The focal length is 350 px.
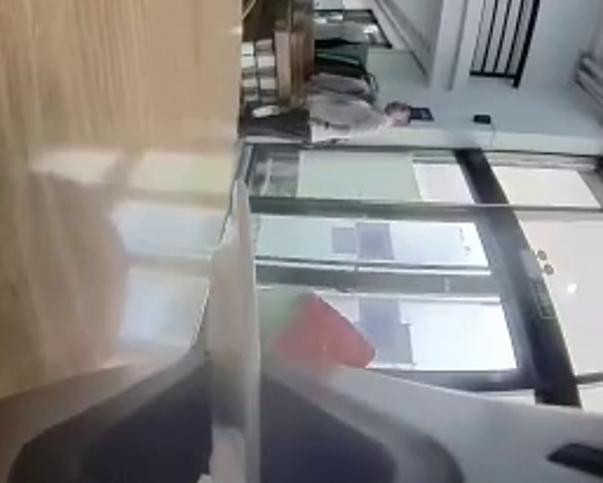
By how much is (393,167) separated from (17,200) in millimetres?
3681

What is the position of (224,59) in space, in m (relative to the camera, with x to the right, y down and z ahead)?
(-0.060, -0.148, 0.259)

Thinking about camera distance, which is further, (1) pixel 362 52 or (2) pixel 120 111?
(1) pixel 362 52

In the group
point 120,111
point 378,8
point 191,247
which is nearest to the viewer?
point 120,111

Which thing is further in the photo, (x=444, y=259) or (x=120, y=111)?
(x=444, y=259)

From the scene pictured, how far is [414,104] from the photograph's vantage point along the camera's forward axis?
3.683 m

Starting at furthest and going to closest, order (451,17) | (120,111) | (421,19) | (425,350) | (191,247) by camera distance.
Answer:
(421,19) → (451,17) → (425,350) → (191,247) → (120,111)

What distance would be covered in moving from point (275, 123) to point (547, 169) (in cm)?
290.5

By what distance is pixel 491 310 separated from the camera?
105.44 inches

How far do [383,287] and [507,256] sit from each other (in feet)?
3.553

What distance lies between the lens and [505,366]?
2433mm

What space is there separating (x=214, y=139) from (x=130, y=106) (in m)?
0.132

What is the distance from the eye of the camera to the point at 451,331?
2.629m

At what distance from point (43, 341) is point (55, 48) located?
84 millimetres

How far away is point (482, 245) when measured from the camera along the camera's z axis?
9.746 feet

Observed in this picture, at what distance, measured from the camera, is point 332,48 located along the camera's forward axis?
3.579 metres

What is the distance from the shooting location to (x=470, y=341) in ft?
8.443

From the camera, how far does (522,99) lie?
3688 mm

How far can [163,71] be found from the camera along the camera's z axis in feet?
0.481

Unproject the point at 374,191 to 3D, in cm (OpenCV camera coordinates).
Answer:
(69.6, -46.6, 336.3)

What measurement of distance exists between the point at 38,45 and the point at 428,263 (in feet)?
10.066

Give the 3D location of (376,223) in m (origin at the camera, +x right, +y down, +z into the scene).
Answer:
(0.664, -0.147, 3.160)

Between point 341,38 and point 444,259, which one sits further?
point 341,38
